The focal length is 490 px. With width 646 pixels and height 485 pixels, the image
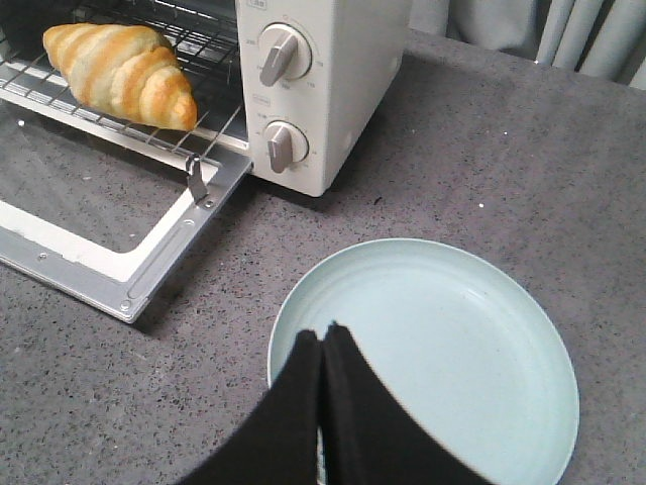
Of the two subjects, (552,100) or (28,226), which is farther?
(552,100)

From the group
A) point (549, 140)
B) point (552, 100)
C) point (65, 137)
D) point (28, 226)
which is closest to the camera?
point (28, 226)

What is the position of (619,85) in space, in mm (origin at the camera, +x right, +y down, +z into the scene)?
(336, -168, 574)

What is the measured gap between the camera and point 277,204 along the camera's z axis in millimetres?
432

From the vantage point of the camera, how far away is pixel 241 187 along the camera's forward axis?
0.442 m

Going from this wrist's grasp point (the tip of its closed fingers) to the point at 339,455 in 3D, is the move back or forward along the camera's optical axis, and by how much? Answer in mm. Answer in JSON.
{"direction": "back", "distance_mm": 47}

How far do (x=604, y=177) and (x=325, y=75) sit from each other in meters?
0.317

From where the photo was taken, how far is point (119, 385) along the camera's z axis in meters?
0.326

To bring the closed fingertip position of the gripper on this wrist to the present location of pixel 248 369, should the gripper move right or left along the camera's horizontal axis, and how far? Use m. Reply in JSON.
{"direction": "left", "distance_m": 0.054}

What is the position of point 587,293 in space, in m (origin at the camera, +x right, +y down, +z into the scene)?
(0.204, 0.048, 0.391)

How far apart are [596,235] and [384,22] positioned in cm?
25.4

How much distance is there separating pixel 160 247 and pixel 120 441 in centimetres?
12.7

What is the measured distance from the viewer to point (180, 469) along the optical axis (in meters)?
0.297

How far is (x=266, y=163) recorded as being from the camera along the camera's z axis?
15.52 inches

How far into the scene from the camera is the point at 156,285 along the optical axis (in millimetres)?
335

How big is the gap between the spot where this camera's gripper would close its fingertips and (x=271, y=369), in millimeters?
207

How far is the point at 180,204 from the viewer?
1.240 feet

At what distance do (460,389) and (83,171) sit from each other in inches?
14.24

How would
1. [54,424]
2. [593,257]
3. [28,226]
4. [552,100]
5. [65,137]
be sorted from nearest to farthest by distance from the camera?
[54,424], [28,226], [593,257], [65,137], [552,100]

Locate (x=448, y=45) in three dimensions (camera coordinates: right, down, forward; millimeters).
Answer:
(149, -227, 609)

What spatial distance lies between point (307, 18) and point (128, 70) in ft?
0.473

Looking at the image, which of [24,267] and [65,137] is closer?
[24,267]

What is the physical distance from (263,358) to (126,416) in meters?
0.092

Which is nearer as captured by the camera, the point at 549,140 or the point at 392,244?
the point at 392,244

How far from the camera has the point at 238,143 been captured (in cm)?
41.3

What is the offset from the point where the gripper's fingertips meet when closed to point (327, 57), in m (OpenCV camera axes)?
(0.000, -0.138, 0.184)

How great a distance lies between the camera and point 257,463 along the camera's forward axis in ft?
0.213
